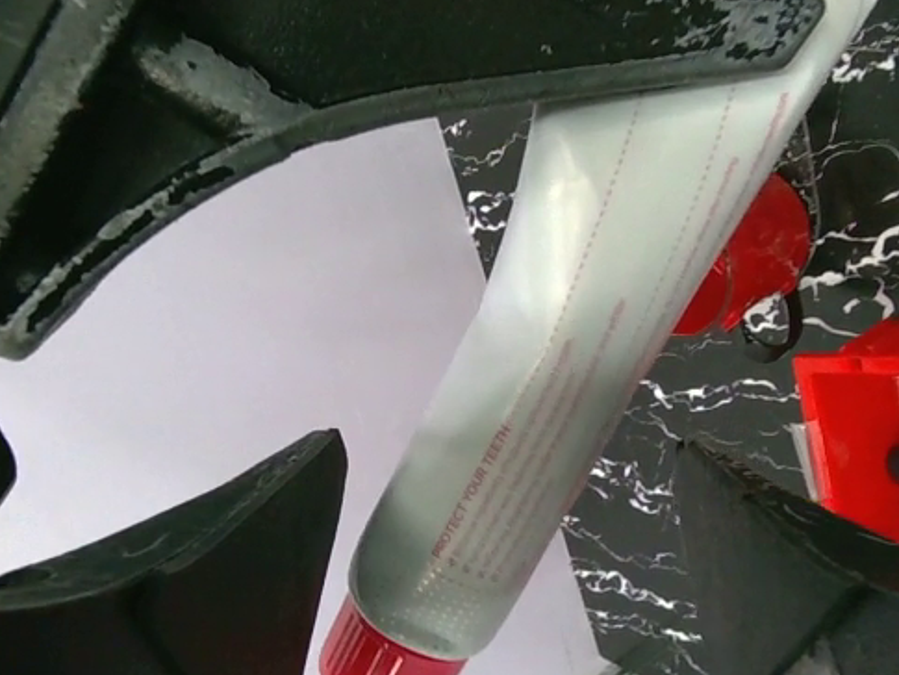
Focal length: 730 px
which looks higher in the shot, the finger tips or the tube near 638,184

The tube near 638,184.

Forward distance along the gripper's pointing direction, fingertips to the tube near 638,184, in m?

0.008 meters.

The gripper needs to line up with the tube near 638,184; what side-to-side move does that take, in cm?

Right by 2.0 centimeters.

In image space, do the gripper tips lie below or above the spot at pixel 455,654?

Above.

